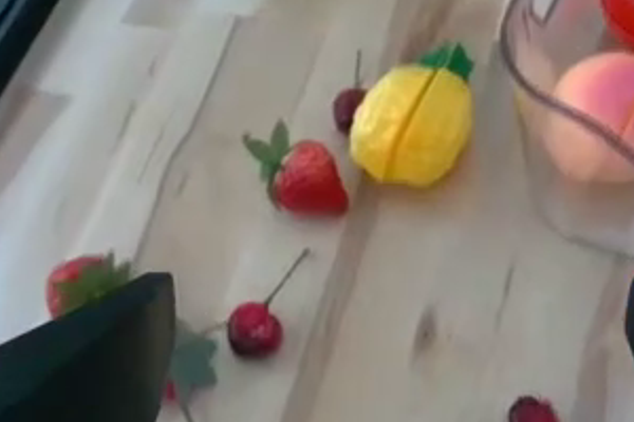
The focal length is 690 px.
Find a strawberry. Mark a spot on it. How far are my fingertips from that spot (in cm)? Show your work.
Where the fingertips would meet: pixel (405, 303), depth ≈ 11.0 cm
Strawberry: pixel (301, 176), depth ≈ 29.9 cm
Ahead = object depth - fingertip depth = 29.9 - 11.0 = 18.9 cm
Right of the fingertips ≈ -2.8 cm
Down from the fingertips ≈ -2.2 cm
Total distance = √(ahead² + right² + down²) = √(18.9² + (-2.8)² + (-2.2)²) = 19.2 cm
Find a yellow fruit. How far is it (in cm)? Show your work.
Pixel: (413, 117)
Edges: (411, 66), (411, 184)
Span in the image = 184 - 66 = 118 px
Physical span ≈ 5.2 cm
Distance from the camera = focal length · physical span / span in the image = 690 · 5.2 / 118 = 30.4 cm
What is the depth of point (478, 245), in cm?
29.4
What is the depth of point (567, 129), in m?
0.266
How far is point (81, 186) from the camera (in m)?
0.355
